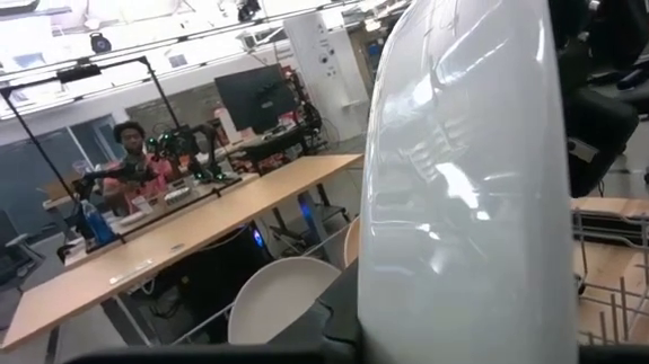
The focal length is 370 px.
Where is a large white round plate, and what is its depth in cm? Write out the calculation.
Location: (282, 291)
Endpoints: (228, 338), (317, 259)
Span in pixels = sqrt((317 - 228)**2 + (338 - 259)**2) = 119 px
Actual span ~ 16.3 cm
Depth = focal length * actual span / span in pixels = 370 * 16.3 / 119 = 50.7 cm
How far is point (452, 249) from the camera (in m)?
0.063
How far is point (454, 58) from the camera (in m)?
0.076
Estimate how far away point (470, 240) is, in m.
0.061
